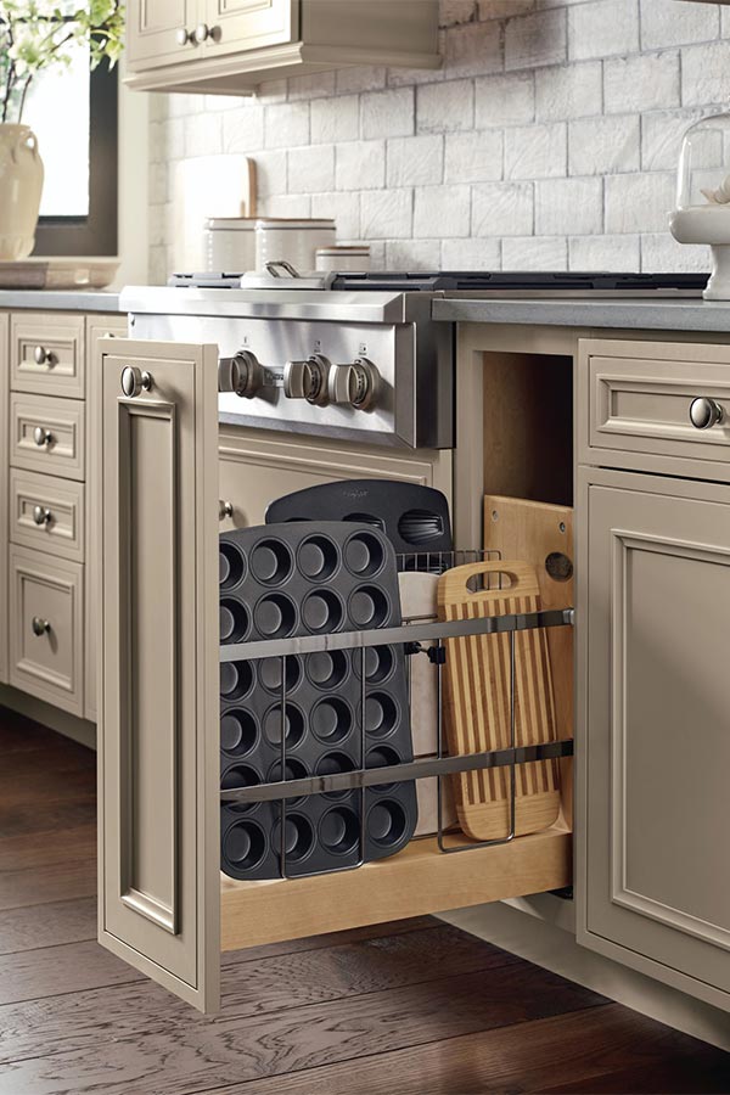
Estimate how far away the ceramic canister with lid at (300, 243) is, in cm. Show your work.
Endpoints: (255, 243), (335, 243)
Physical size ~ 13.7 cm
Size in the image = 335 - 255 = 80 px
Focal length ~ 3010 px
Depth = focal length * physical size / size in the image = 3010 * 13.7 / 80 = 515.5 cm
